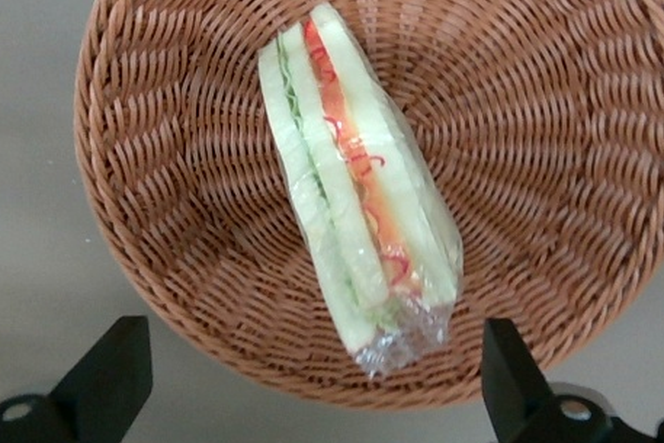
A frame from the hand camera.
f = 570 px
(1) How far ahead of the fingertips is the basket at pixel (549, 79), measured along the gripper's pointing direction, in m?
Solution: 0.140 m from the fingertips.
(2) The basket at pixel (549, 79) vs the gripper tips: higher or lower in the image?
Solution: In the image, the basket at pixel (549, 79) appears higher than the gripper tips.
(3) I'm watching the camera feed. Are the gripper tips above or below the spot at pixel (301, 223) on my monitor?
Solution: In the photo, the gripper tips are below the spot at pixel (301, 223).
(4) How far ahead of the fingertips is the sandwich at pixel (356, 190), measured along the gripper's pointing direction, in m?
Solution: 0.066 m from the fingertips.
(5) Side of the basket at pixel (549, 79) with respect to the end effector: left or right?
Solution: Pretty sure it's right.
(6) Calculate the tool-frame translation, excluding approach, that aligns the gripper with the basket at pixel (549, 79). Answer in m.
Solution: Move the gripper 0.110 m to the right and 0.064 m up.
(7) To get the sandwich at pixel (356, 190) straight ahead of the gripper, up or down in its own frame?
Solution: It's up.
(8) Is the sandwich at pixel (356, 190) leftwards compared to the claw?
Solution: no
